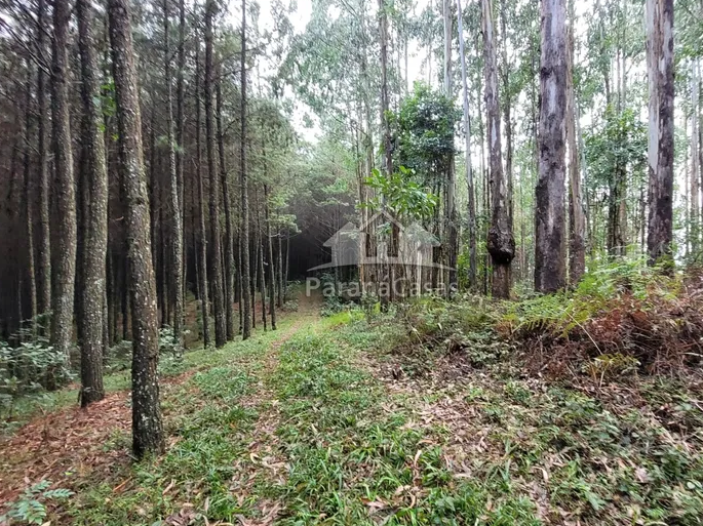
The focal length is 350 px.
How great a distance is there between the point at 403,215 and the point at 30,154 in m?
9.60

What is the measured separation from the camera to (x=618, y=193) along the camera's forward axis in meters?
10.2

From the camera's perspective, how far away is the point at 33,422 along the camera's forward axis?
16.9 feet

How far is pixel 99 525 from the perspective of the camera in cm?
246

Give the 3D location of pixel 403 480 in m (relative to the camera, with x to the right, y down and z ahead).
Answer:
(0.38, 1.50, 2.39)

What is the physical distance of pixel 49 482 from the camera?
3119 millimetres

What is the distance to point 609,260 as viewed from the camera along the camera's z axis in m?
4.93

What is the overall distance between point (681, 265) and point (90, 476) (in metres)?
7.07

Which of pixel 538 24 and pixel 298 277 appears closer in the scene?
pixel 538 24

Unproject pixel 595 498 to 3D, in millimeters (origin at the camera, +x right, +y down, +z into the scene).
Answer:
(1449, 1392, 1932)

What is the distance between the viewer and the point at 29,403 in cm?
591

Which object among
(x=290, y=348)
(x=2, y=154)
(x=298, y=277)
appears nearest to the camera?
(x=290, y=348)

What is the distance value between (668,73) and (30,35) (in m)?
10.7

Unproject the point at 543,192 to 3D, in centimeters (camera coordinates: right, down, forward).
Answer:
(297, -109, 508)

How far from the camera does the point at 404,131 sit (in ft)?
32.6

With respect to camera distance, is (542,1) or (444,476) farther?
(542,1)

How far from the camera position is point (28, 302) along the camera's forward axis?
15.2 meters

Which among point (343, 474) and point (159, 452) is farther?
point (159, 452)

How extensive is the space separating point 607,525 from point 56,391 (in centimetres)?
866

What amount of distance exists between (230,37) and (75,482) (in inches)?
438

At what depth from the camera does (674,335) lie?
110 inches

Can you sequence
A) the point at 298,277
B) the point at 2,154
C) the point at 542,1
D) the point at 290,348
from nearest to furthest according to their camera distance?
the point at 542,1
the point at 290,348
the point at 2,154
the point at 298,277

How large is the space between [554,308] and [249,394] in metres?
3.98
